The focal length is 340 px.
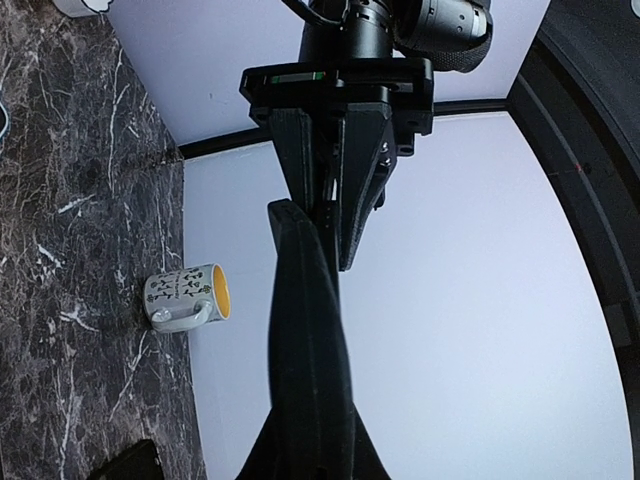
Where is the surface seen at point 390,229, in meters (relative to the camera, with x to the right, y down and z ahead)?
(0.174, -0.025, 0.731)

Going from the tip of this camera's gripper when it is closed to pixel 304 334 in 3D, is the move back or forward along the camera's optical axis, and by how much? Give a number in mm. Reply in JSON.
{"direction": "back", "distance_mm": 31}

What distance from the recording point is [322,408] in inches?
2.07

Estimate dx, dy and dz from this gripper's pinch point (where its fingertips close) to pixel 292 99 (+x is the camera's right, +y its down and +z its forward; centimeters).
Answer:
(-0.9, -11.9, 6.0)

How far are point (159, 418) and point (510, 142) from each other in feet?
3.368

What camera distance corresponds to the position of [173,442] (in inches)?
17.17

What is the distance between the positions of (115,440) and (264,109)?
384mm

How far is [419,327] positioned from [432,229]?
0.724 feet

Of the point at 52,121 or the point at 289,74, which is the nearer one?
the point at 289,74

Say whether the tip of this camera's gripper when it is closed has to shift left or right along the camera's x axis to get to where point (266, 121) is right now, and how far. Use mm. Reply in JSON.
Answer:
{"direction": "left", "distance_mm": 22}

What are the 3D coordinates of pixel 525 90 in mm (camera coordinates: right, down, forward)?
(1741, -1216, 2215)

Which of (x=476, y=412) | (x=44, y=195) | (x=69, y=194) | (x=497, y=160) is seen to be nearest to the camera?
(x=44, y=195)

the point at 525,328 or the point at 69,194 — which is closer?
the point at 69,194

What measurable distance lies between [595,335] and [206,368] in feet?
2.881

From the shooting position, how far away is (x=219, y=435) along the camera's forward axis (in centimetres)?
56.9

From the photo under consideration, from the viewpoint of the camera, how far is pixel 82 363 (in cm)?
29.3

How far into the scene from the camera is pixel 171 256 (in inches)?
24.58

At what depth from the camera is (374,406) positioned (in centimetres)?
58.6

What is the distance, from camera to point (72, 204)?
32.9 cm

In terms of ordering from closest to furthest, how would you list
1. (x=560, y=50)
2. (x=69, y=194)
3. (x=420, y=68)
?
(x=420, y=68) → (x=69, y=194) → (x=560, y=50)

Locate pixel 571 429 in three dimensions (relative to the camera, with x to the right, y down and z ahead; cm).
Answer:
(56.7, 41.0, 51.5)

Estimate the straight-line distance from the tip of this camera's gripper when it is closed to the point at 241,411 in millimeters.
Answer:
581

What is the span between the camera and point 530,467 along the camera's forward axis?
0.498 metres

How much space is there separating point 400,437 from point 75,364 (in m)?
0.552

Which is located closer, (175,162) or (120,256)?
(120,256)

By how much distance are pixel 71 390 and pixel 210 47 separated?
0.626 m

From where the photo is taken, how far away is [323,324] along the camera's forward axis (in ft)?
0.210
